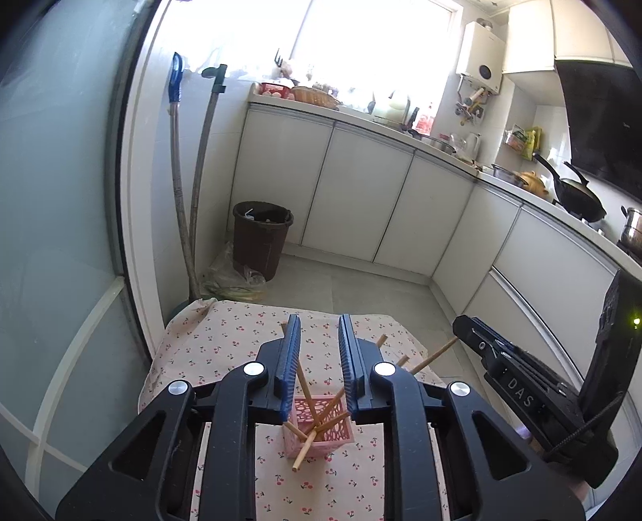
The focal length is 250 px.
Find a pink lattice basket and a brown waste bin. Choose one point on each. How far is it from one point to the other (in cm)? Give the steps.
Pink lattice basket: at (340, 435), depth ≈ 28.2 cm
Brown waste bin: at (259, 237), depth ≈ 94.2 cm
Gap across the image ≈ 42.6 cm
Depth gap = 94.2 − 28.2 = 66.0 cm
Straight-line distance = √(gap across the image² + depth gap²) = √(42.6² + 66.0²) = 78.6 cm
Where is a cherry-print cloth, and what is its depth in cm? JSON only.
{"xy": [212, 337], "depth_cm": 45.9}
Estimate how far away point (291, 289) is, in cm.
110.3
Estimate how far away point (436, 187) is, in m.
1.13
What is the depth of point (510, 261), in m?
0.81
